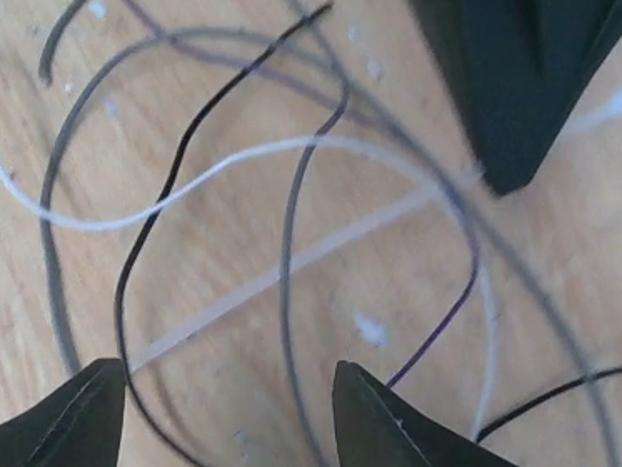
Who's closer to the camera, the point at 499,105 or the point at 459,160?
point at 499,105

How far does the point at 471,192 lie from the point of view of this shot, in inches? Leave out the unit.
10.8

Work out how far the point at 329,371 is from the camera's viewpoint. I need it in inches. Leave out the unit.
9.4

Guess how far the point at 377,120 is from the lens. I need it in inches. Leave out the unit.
10.6

